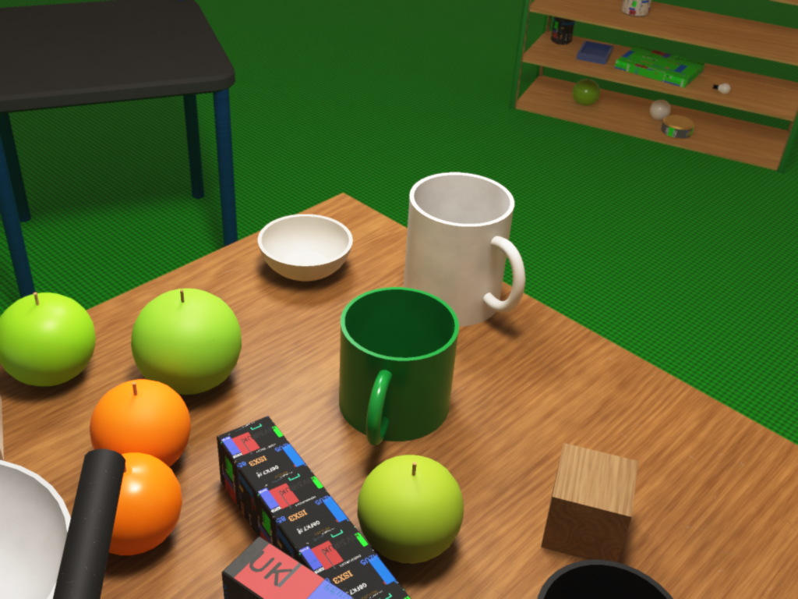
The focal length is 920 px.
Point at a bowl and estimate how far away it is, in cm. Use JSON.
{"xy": [305, 246], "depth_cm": 86.7}
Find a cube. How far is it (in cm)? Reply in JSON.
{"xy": [590, 504], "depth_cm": 57.5}
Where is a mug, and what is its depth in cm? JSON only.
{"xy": [461, 249], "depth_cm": 74.5}
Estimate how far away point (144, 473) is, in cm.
56.5
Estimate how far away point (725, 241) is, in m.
2.100
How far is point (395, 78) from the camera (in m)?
2.734
